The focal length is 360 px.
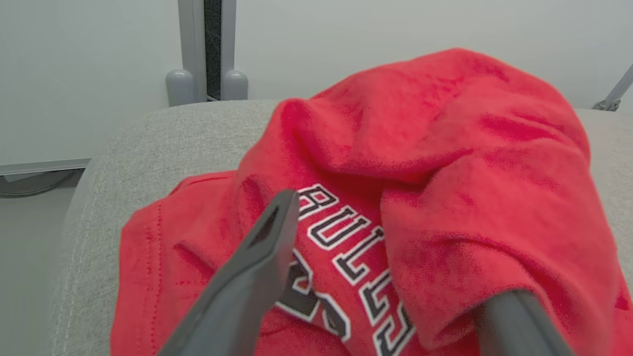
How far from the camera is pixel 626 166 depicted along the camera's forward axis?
0.343 m

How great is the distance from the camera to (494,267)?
72 millimetres

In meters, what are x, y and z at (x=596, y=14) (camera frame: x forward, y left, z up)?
(0.686, -0.609, 0.360)

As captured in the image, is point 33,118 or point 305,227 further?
point 33,118

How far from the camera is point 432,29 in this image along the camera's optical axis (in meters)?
0.621

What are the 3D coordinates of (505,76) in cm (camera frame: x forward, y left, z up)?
(12.6, -7.1, 3.9)

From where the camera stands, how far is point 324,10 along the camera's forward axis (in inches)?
21.80

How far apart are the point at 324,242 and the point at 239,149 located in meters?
0.185

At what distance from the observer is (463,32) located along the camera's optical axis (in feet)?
2.104

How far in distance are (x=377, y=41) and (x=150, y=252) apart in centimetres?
56.3

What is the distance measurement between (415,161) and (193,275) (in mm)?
87

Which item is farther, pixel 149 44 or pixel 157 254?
pixel 149 44

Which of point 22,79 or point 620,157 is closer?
point 620,157

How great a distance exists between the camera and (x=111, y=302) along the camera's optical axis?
19.5 centimetres

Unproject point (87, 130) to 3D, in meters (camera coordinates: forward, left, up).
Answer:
(0.592, 0.347, 0.073)

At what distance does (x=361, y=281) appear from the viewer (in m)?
0.107

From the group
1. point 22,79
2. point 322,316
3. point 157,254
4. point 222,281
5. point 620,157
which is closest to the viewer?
point 222,281

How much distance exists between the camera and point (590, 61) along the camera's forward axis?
31.17 inches

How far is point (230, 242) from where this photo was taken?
0.130 meters

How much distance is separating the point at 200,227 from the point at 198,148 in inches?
6.10

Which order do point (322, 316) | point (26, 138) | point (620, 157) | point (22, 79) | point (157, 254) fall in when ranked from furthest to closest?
point (26, 138)
point (22, 79)
point (620, 157)
point (157, 254)
point (322, 316)

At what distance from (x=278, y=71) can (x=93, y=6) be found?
0.254m

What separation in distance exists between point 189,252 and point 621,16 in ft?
3.348
